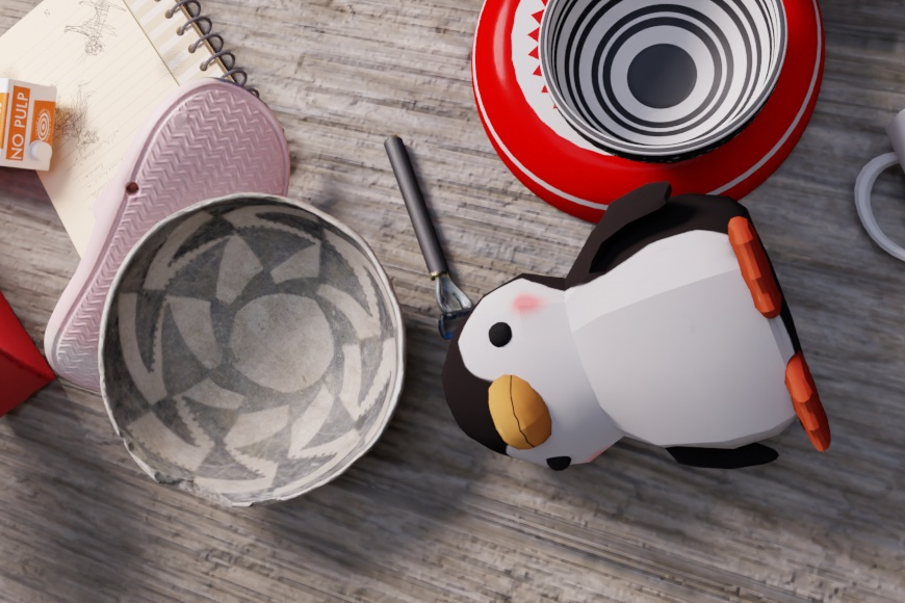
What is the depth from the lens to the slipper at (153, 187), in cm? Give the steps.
Edges: (270, 109), (43, 347)
True size across the view ≈ 21.0 cm
Apparent size = √((270 − 43)² + (347 − 109)²) = 329 px
Focal length ≈ 950 px
Depth = focal length × true size ÷ apparent size = 950 × 21.0 ÷ 329 = 60.6 cm
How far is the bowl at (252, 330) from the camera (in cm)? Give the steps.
Edges: (248, 193), (248, 506)
True size across the view ≈ 18.8 cm
Apparent size = 506 − 193 = 313 px
Depth = focal length × true size ÷ apparent size = 950 × 18.8 ÷ 313 = 57.1 cm
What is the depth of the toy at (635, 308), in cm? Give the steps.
Edges: (441, 374), (812, 376)
True size across the view ≈ 20.0 cm
Apparent size = √((812 − 441)² + (376 − 374)²) = 371 px
Depth = focal length × true size ÷ apparent size = 950 × 20.0 ÷ 371 = 51.2 cm
